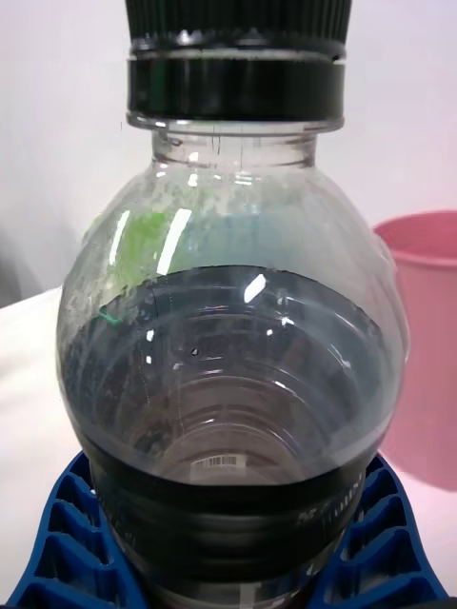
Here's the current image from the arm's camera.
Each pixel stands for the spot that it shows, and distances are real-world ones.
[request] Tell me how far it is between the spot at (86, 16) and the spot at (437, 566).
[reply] 95.1 cm.
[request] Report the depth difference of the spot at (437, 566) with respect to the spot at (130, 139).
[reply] -45.9 cm.
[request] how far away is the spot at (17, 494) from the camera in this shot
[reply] 40.8 cm.
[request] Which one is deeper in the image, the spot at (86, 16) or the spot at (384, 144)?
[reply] The spot at (86, 16).
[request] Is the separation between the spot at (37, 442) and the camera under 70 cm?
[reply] Yep.
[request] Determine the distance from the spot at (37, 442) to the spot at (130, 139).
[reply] 57.9 cm.
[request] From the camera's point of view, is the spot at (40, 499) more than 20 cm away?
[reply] Yep.
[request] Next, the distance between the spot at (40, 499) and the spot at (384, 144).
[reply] 55.5 cm.
